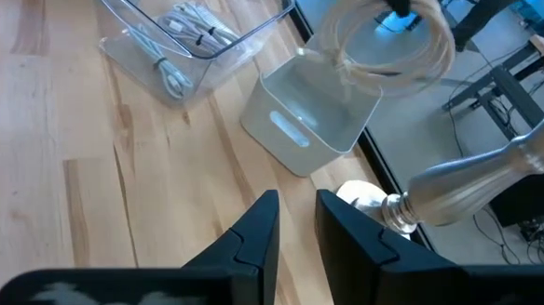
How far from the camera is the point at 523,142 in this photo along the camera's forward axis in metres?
0.237

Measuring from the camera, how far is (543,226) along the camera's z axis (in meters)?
2.355

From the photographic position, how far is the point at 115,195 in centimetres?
28.5

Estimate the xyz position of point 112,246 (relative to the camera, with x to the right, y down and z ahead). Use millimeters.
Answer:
(-139, 82, 262)

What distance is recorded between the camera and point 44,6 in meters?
0.355

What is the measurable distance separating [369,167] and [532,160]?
0.257m

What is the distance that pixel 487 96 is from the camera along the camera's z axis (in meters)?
2.603

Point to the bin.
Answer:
(306,114)

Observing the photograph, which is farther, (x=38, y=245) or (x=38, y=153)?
(x=38, y=153)

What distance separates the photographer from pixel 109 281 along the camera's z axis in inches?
1.38

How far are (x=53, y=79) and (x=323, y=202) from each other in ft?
1.118

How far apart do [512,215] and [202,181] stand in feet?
8.560

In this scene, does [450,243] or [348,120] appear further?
[450,243]

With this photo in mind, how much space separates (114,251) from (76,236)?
0.032 m

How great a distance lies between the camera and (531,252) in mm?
2216

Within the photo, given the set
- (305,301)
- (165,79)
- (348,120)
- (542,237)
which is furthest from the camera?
(542,237)

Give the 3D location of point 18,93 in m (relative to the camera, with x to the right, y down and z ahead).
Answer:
(-0.244, -0.057, 0.291)

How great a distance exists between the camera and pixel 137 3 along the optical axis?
0.426 metres

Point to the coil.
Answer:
[387, 35]
